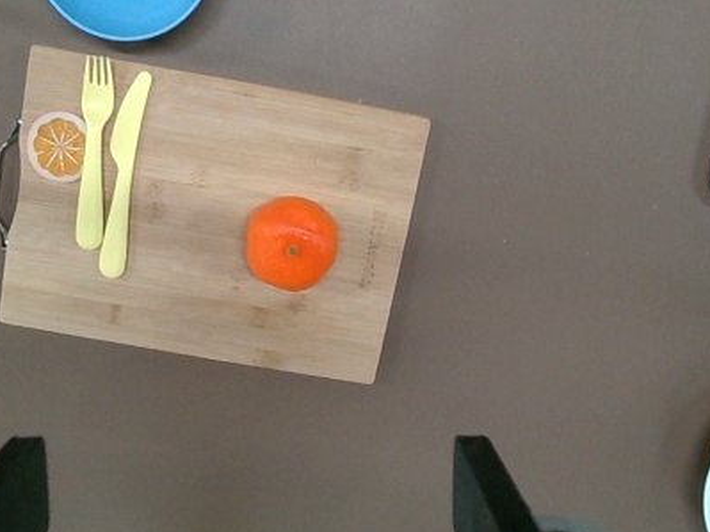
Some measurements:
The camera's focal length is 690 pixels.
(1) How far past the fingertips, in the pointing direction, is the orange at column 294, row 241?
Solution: 0.364 metres
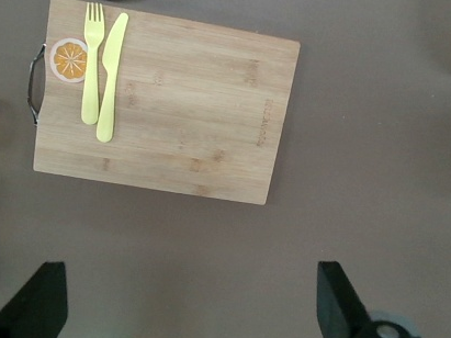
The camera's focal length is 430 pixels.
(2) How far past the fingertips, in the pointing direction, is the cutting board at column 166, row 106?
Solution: 0.421 metres
